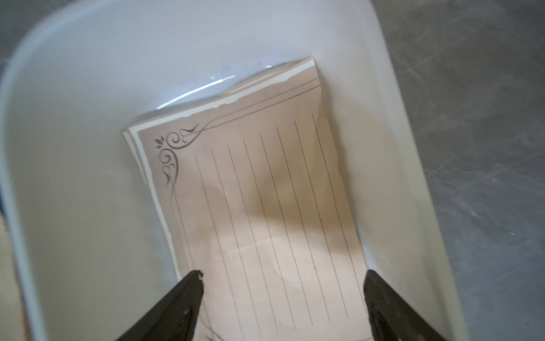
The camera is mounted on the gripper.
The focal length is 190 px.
Q1. Estimate how far from the lens the spot at (151, 299) is. Use inches. Format: JSON
A1. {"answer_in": 5.9}

Q2. Estimate how far from the lens the spot at (460, 203) is. Use inches. Format: JSON
A2. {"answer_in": 5.1}

Q3. Estimate how far from the lens the spot at (149, 128) is. Use inches. Format: JSON
A3. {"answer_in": 5.8}

